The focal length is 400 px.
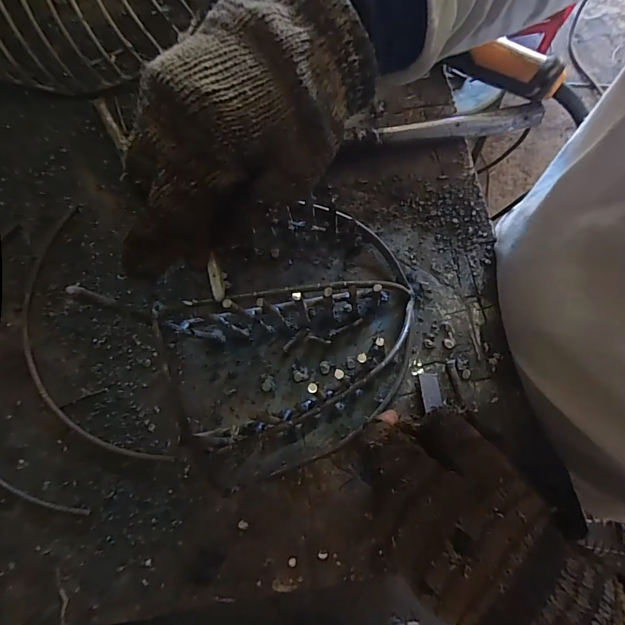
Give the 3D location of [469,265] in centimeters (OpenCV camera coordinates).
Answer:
(13.9, -4.1, 35.0)

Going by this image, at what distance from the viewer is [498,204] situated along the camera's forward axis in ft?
4.34

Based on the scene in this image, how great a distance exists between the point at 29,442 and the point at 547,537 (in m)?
0.38

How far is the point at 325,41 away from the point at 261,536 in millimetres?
326

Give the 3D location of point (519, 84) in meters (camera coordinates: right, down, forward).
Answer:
(0.189, -0.208, 0.360)

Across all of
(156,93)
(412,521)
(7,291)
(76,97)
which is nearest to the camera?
(156,93)

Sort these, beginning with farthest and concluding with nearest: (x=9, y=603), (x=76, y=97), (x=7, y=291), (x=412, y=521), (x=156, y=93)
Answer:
(x=76, y=97) > (x=7, y=291) > (x=9, y=603) > (x=412, y=521) > (x=156, y=93)

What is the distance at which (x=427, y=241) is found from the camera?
1.180ft

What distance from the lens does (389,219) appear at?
0.37 m

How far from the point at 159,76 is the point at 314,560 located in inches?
12.64

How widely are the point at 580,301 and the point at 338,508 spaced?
8.83 inches

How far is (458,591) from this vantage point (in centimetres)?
21.5

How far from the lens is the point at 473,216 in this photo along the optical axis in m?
0.36

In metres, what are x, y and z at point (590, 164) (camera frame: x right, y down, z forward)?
(0.164, -0.087, 0.233)

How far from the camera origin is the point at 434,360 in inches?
13.15

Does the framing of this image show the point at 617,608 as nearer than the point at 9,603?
Yes

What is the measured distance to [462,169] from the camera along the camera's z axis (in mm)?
371

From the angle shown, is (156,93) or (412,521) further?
(412,521)

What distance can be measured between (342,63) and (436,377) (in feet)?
0.77

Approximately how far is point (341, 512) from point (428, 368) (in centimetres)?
13.4

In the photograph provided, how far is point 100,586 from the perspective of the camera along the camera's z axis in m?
0.31

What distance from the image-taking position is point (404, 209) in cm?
36.7

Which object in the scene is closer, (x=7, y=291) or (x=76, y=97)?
(x=7, y=291)
